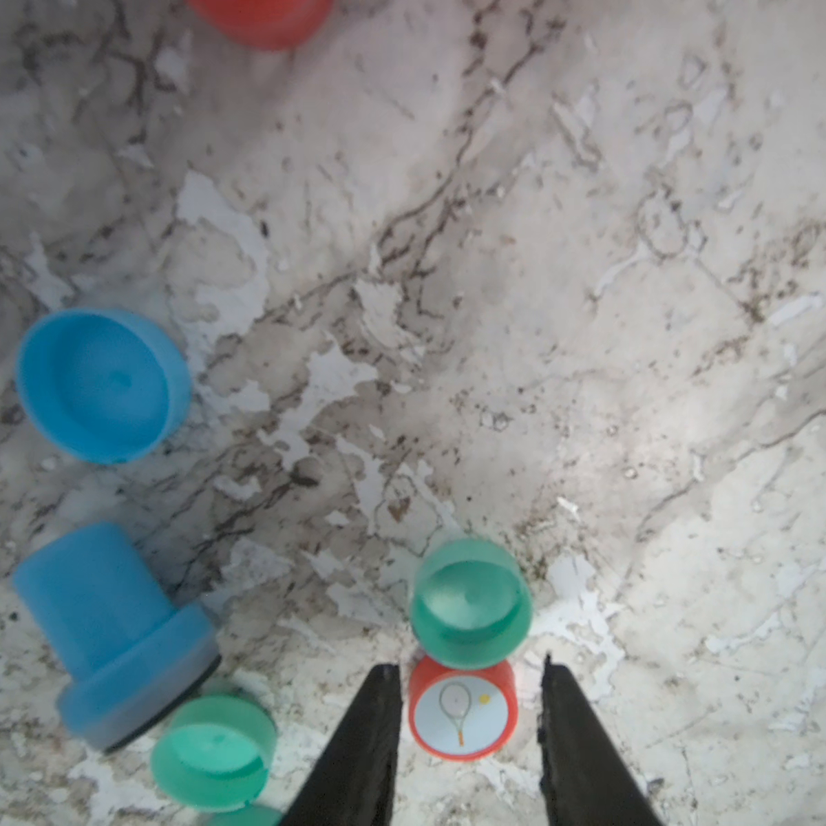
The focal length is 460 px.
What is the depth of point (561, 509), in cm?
10.3
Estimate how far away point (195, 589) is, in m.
0.10
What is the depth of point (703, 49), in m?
0.08
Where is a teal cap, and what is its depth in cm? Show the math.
Location: (469, 586)
Opposite edges: (442, 545), (495, 663)
Apparent size = √((495 − 442)² + (663 − 545)²) = 129 px
Physical size ≈ 2.8 cm
Depth = focal length × physical size ÷ apparent size = 460 × 2.8 ÷ 129 = 10.0 cm
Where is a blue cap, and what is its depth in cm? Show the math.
Location: (102, 368)
Opposite edges: (103, 309), (103, 463)
Apparent size = 463 − 309 = 154 px
Physical size ≈ 2.7 cm
Depth = focal length × physical size ÷ apparent size = 460 × 2.7 ÷ 154 = 8.1 cm
